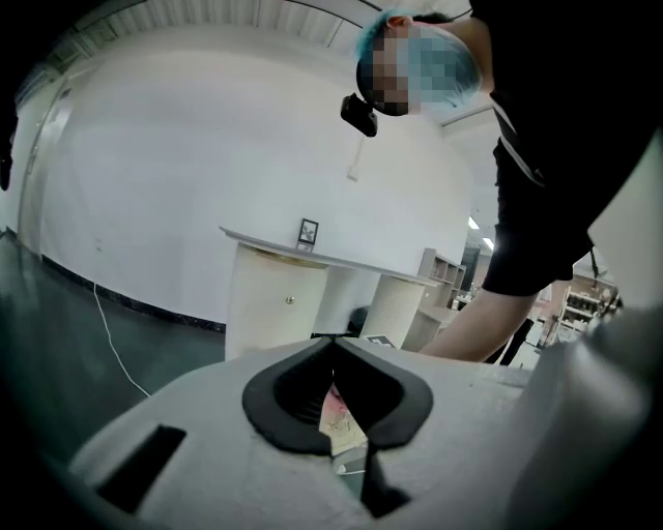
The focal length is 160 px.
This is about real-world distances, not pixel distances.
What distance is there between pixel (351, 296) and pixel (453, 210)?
1.701 m.
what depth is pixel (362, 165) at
1.068 m.
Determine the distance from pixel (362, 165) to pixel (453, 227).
1.480 m.
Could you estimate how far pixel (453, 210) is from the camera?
1.626 m.
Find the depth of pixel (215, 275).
0.847 m.
